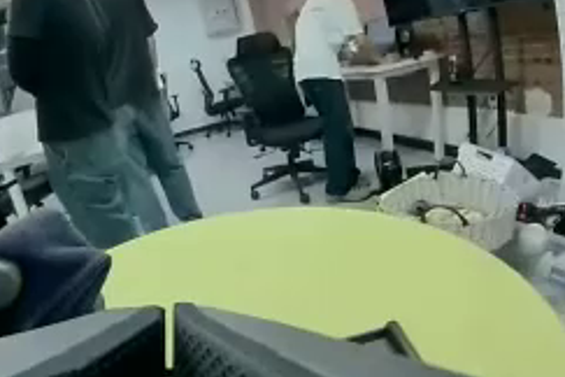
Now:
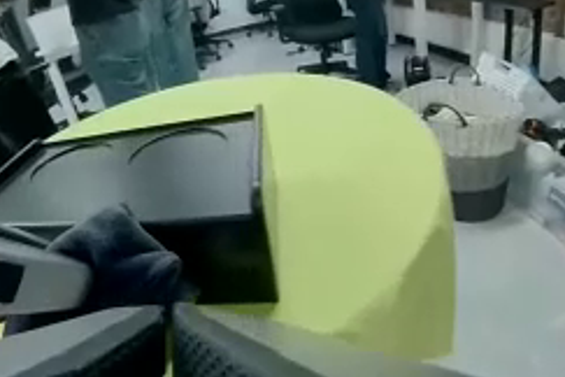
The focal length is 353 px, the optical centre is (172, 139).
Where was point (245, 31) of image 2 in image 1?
[203, 132]
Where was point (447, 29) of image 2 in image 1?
[407, 118]
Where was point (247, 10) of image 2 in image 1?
[205, 111]
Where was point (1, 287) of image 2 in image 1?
moved
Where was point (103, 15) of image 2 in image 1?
[76, 132]
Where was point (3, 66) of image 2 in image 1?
out of view
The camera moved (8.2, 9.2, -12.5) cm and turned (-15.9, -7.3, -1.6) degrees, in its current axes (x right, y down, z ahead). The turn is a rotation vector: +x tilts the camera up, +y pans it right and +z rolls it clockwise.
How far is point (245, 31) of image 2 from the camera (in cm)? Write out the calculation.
Match in image 1: (203, 132)
Lens distortion: small
Without the rotation = (203, 132) rotated by (15.9, 7.3, 1.6) degrees = (254, 31)
Disparity in x = 254 − 245 = 9 px, too small to triangulate
Depth by eye ≈ 530.0 cm
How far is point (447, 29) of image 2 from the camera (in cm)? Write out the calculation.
Match in image 1: (407, 118)
Lens distortion: too large to triangulate
Depth by eye ≈ 246.6 cm
